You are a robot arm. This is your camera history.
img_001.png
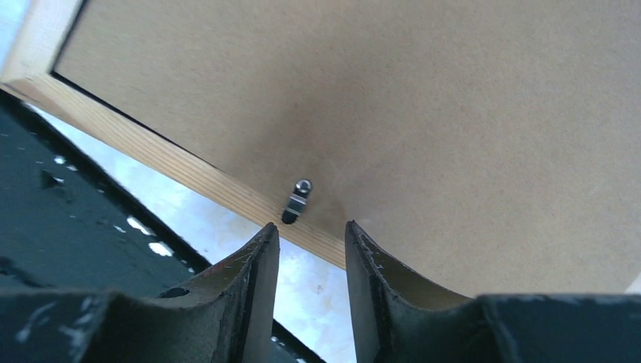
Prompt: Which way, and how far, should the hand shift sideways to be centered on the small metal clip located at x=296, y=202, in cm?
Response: I'd say 0.8 cm to the left.

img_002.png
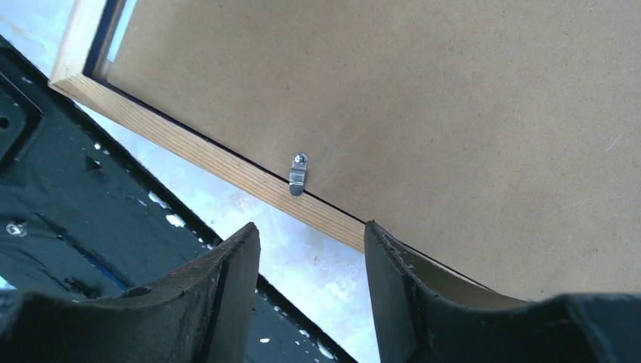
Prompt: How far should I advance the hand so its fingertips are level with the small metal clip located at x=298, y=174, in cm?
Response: Still 3.3 cm.

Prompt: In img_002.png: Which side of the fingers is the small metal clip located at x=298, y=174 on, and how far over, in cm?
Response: Close to 0.7 cm to the left.

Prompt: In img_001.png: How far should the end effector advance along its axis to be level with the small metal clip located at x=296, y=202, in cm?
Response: Around 1.5 cm to go.

